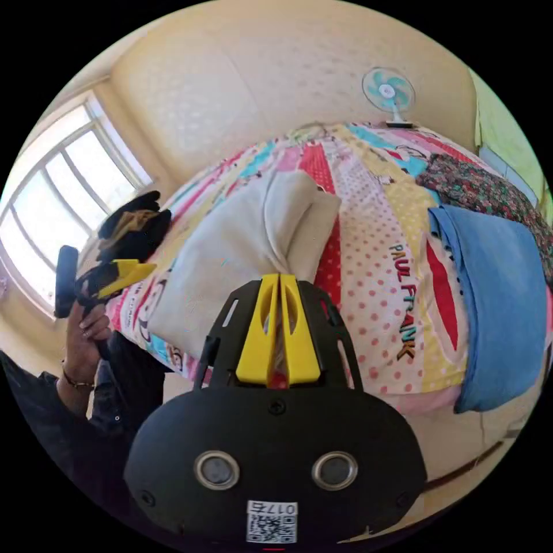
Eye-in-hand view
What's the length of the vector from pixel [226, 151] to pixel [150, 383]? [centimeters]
195.4

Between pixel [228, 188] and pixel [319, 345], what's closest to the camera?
pixel [319, 345]

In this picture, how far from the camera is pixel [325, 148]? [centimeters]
57.9

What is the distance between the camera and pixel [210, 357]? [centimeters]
6.7

